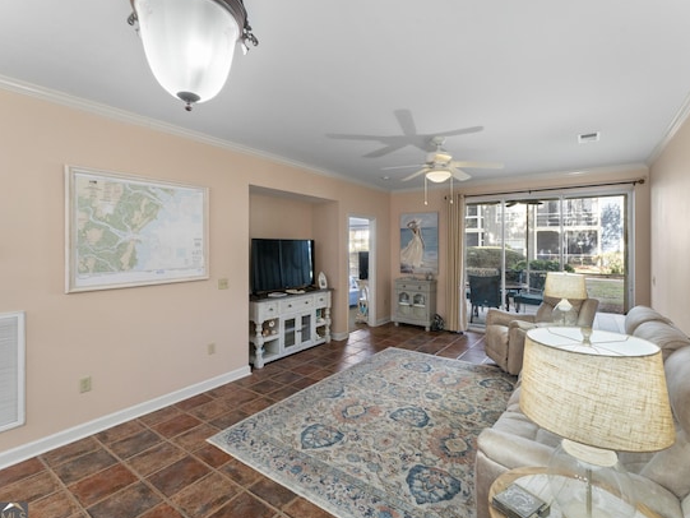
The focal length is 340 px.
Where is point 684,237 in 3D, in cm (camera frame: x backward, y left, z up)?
(-270, -278, 17)

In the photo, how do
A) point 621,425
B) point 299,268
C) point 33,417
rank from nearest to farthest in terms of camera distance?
1. point 621,425
2. point 33,417
3. point 299,268

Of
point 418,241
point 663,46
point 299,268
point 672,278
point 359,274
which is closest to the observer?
point 663,46

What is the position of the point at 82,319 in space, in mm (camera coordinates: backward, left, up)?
(-2748, 2069, -476)

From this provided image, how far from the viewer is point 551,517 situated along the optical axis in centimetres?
112

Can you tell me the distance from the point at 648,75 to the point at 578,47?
2.45 feet

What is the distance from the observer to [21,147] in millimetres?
2451

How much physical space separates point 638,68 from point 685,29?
1.29 feet

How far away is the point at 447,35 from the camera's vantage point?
1812 millimetres

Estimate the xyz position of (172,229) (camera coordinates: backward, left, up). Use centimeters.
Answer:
(-328, 163, 29)

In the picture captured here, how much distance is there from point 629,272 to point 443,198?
114 inches

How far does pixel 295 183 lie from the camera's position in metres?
4.53

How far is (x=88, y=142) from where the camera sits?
2.75m

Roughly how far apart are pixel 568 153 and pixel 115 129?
15.6 feet

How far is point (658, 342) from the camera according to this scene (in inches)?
73.7

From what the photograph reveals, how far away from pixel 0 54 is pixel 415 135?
306 centimetres

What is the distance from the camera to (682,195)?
2.77 metres

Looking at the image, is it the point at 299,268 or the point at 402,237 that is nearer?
the point at 299,268

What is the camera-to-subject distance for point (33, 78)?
7.75ft

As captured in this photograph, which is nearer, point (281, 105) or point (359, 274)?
point (281, 105)

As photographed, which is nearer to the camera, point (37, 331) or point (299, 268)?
point (37, 331)

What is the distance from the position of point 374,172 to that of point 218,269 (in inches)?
105

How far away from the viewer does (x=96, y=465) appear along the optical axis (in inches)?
93.9
